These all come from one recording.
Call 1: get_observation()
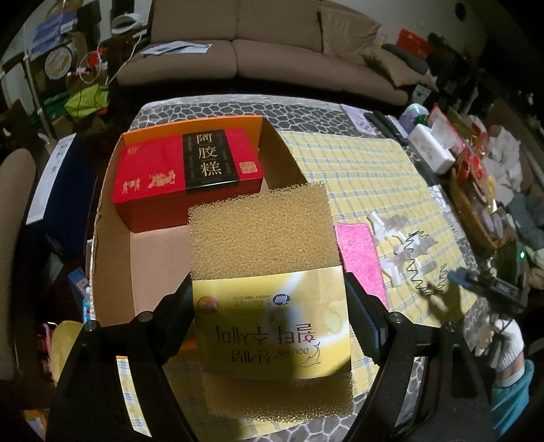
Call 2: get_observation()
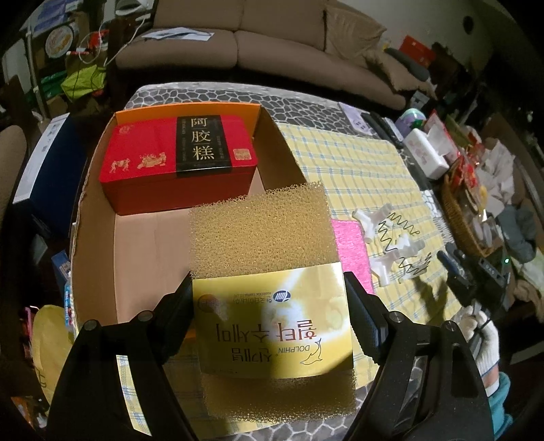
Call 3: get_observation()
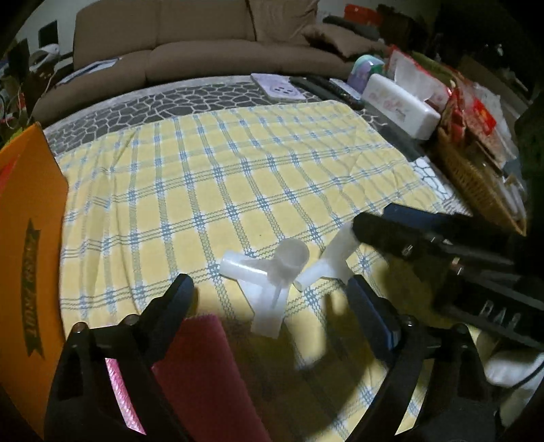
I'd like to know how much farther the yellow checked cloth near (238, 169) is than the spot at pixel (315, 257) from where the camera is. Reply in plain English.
1.8 inches behind.
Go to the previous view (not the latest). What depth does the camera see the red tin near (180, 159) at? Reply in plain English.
Its depth is about 8.7 inches.
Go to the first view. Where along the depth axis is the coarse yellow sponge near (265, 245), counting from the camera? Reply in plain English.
It's about 3.6 inches away.
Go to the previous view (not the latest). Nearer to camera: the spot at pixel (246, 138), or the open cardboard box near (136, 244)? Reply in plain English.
The open cardboard box near (136, 244) is closer to the camera.
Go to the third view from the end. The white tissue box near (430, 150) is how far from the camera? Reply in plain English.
Roughly 19.8 inches.
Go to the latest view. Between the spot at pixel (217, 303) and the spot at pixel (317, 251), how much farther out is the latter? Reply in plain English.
Estimated 1.4 inches.
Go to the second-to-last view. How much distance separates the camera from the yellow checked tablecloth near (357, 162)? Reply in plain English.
17.9 inches or so.
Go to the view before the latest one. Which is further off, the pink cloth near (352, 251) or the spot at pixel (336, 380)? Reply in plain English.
The pink cloth near (352, 251) sits farther back.
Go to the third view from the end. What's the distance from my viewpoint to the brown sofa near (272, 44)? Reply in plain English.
It's 39.8 inches away.
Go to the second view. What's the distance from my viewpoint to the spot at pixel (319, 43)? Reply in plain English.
Looks like 43.9 inches.
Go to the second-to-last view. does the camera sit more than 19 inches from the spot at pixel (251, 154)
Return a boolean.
False
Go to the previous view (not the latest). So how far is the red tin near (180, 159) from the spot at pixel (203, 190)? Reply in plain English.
Around 2.1 inches.
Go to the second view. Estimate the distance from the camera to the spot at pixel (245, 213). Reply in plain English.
4.0 inches from the camera.
